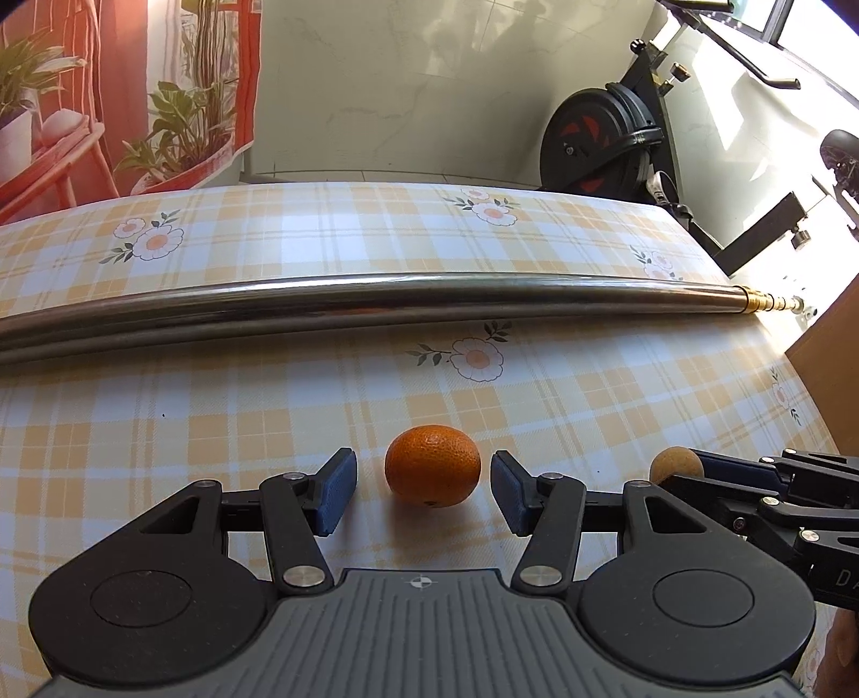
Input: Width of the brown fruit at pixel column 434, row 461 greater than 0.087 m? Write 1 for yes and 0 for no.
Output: 0
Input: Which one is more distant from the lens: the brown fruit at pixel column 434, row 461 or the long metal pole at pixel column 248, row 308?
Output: the long metal pole
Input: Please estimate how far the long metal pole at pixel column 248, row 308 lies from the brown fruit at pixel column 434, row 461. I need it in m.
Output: roughly 0.113 m
